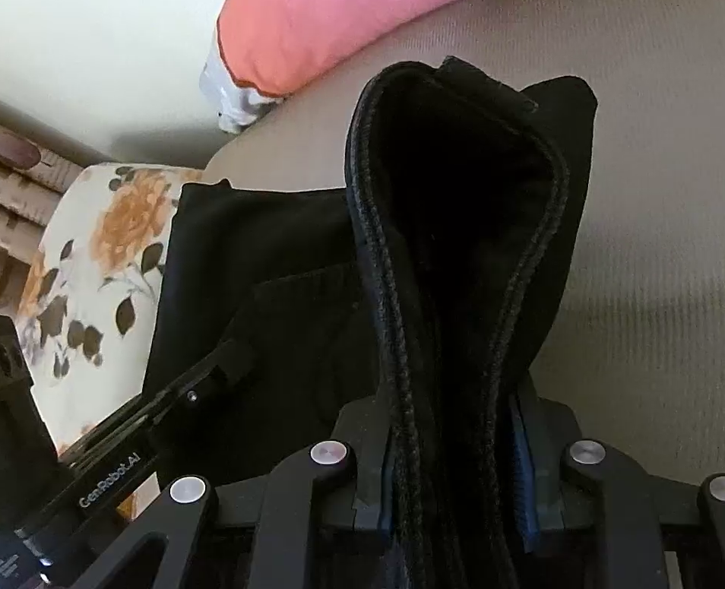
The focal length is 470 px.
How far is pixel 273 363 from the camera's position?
0.217 metres

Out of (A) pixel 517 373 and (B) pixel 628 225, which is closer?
(A) pixel 517 373

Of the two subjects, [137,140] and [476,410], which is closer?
[476,410]

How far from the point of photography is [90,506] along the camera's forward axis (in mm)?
141

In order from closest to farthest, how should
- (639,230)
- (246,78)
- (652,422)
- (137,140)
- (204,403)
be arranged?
(652,422)
(639,230)
(204,403)
(246,78)
(137,140)

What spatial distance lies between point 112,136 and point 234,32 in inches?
23.84

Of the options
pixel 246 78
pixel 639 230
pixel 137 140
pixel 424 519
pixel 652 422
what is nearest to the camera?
pixel 424 519

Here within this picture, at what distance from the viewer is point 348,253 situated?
221 millimetres

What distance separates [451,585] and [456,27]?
1.118 feet

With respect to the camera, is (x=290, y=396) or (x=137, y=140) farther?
(x=137, y=140)

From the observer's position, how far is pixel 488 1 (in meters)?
0.281

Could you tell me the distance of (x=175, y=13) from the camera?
1.636 ft

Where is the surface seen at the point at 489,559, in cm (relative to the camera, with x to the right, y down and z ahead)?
(2.2, 5.2, 7.8)

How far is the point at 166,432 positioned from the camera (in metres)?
0.177

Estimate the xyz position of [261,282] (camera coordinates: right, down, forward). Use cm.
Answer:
(-5.0, -0.5, 23.0)

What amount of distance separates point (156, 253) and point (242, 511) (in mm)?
661

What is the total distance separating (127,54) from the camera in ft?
1.972

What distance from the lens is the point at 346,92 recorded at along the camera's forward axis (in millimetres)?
396

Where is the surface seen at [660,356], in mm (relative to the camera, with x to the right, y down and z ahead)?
(108, 26, 147)

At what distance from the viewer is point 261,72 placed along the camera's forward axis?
453 millimetres

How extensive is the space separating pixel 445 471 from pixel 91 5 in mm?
731

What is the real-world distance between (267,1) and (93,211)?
554 millimetres
